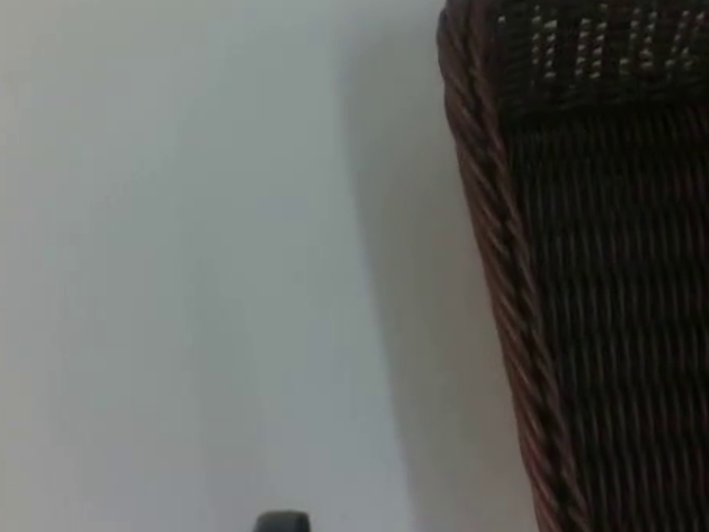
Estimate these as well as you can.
The point at (370, 520) nearer to the lens than the point at (451, 215)? Write 1 for yes and 0 for no. 1
Please report the distance between the lens and the point at (152, 299). (in inches) Number only. 14.1
From this vantage point, how far off is the point at (597, 227)? (in inches) Number only. 15.4
Now find how far the point at (370, 520) is from the point at (152, 299). (in inches) Number only. 4.5
does the point at (501, 280) sit further than 20in away from the lens
Write 1 for yes and 0 for no. 0
what depth is the point at (55, 385) at
(in inches) Number only. 13.3
Along the viewing direction, how far away is the point at (331, 258)? (in inches) Number only. 14.9
